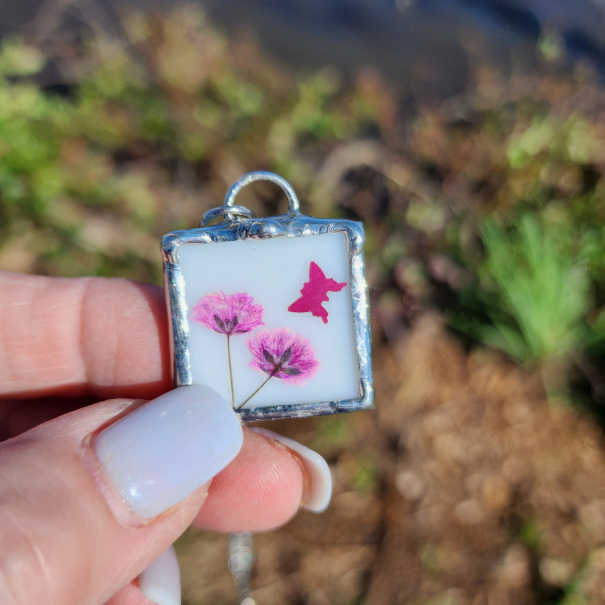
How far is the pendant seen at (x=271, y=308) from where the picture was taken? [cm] 11.0
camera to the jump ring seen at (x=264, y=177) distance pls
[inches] 4.5
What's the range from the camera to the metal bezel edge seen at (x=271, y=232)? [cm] 10.8
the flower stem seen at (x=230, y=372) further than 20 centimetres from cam no
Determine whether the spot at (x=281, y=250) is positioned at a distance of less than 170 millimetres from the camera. yes
